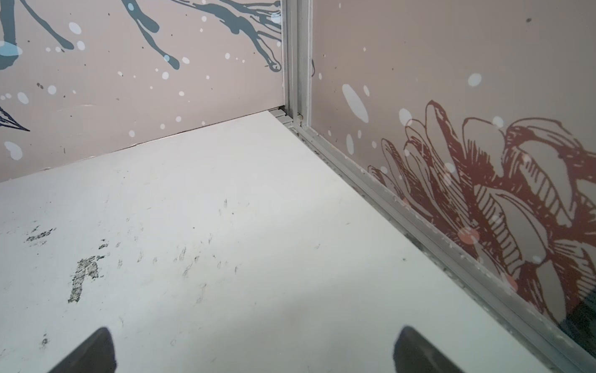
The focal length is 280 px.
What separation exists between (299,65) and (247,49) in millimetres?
92

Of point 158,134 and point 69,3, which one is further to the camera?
point 158,134

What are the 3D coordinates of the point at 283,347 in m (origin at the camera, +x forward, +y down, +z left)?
(0.202, 0.105, 0.012)

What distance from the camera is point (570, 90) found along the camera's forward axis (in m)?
0.214

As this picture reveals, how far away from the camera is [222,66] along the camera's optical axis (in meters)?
0.455

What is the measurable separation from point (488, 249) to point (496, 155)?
91 mm

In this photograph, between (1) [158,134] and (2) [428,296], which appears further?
(1) [158,134]

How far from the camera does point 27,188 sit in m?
0.328

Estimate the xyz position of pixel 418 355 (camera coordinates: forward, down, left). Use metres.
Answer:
(0.088, 0.045, -0.034)

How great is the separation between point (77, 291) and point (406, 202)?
1.214 ft

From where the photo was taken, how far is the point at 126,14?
1.172 ft

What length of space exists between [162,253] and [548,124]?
324 millimetres

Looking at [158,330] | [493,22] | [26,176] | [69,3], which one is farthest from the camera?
[26,176]

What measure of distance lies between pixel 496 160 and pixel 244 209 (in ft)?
0.765

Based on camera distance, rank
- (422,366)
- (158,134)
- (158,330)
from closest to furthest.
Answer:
(422,366) < (158,330) < (158,134)

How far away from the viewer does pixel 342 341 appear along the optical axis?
207mm

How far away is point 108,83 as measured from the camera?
0.385 metres

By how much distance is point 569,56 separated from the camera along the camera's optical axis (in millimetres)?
208

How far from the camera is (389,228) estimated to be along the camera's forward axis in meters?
0.290

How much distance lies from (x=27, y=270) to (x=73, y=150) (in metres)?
0.229

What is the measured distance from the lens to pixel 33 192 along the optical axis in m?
0.321

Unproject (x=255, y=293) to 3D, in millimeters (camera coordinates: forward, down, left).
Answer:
(232, 82, 37)

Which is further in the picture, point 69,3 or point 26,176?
point 26,176
